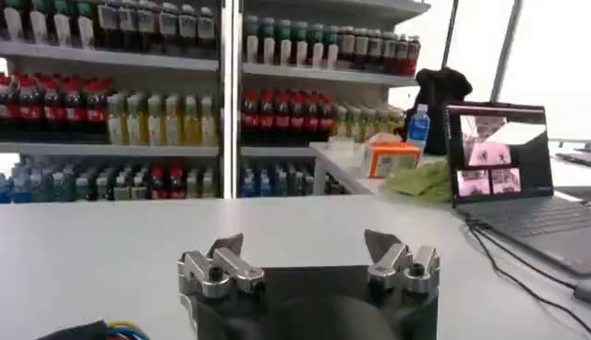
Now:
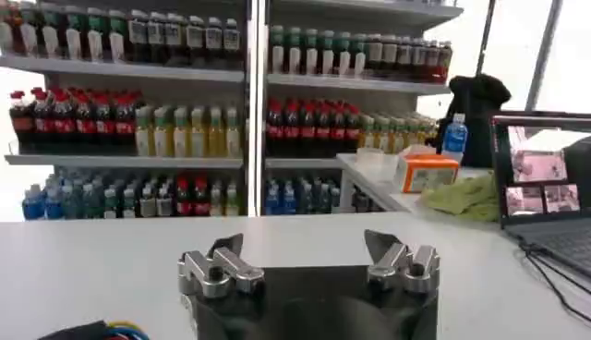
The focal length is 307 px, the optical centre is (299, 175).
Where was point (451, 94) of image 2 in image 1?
[417, 86]
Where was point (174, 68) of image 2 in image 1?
[147, 56]
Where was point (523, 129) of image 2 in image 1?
[473, 118]
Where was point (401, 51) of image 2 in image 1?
[372, 44]
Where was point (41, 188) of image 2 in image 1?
[6, 177]
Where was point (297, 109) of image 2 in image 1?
[272, 99]
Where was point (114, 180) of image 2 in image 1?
[85, 169]
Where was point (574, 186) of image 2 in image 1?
[516, 169]
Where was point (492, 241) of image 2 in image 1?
[444, 219]
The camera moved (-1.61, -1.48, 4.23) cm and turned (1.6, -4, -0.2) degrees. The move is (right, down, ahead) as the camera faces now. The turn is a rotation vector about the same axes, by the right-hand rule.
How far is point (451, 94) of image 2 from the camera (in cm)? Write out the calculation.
In image 1: (417, 86)
Lens distortion: small
Corrected for the turn = (417, 86) rotated by (-1.6, 4, 0.2) degrees = (442, 93)
Disparity in x = 442 − 451 = -9 px, too small to triangulate
Depth by eye ≈ 152.4 cm
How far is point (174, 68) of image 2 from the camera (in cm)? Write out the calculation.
In image 1: (147, 56)
Lens distortion: small
Corrected for the turn = (147, 56) rotated by (-1.6, 4, 0.2) degrees = (175, 69)
Disparity in x = 175 − 174 = 1 px, too small to triangulate
Depth by eye ≈ 118.2 cm
